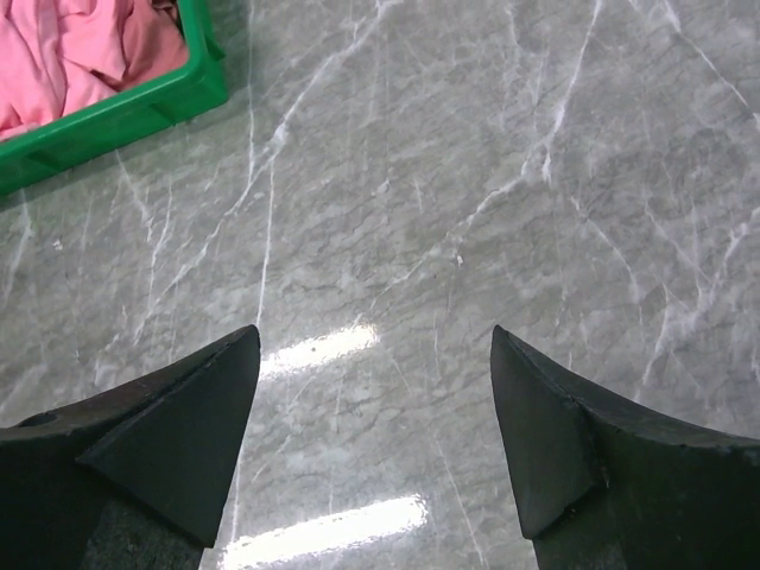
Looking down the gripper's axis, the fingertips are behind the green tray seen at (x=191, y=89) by 27.4 centimetres.
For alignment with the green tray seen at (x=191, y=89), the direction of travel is left.
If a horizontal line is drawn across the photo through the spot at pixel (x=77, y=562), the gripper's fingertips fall above it.
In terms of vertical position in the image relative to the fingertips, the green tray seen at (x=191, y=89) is further up.
